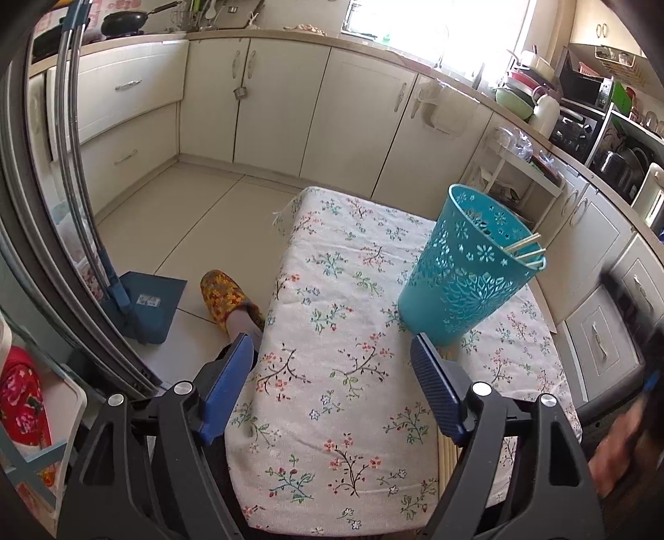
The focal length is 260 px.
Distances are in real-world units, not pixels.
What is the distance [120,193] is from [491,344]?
54.59 inches

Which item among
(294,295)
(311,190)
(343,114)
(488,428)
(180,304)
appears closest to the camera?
(488,428)

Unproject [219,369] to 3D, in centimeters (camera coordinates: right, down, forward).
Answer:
(-4.2, 3.7, 8.4)

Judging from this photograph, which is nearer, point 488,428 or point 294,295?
point 488,428

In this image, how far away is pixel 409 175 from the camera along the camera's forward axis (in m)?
1.087

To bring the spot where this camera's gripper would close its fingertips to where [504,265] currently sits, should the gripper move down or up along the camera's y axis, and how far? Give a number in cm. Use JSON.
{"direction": "up", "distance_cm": 3.9}

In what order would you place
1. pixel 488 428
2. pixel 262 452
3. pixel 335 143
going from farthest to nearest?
pixel 335 143, pixel 262 452, pixel 488 428

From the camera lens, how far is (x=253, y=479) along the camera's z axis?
141mm

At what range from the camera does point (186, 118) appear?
39.58 inches

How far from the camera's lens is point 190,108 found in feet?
3.168

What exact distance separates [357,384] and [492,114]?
3.857 feet

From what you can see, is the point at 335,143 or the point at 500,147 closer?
the point at 500,147

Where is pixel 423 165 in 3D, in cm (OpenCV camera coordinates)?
(42.3, -47.2, 103.9)

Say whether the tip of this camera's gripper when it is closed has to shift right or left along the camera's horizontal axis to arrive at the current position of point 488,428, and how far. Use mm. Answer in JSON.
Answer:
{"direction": "right", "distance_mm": 45}

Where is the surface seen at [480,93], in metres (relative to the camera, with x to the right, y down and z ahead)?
(0.632, -0.740, 0.741)

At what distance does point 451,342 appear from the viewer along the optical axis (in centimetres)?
28.5

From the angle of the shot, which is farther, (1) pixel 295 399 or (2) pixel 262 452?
(1) pixel 295 399

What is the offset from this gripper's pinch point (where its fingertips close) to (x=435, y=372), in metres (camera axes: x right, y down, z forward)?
(0.041, 0.005, -0.044)

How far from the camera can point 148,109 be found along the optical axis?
73.8 cm

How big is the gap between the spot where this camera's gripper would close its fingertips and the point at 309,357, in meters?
0.118

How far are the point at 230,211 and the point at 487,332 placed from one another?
40.40 inches

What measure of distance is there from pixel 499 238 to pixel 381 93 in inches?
35.49

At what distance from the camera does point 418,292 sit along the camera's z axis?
0.882 feet

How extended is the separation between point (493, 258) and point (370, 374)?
0.160 m

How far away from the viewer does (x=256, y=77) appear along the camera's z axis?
85.9 cm

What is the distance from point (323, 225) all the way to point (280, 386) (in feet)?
0.813

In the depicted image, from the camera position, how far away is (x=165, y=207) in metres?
0.942
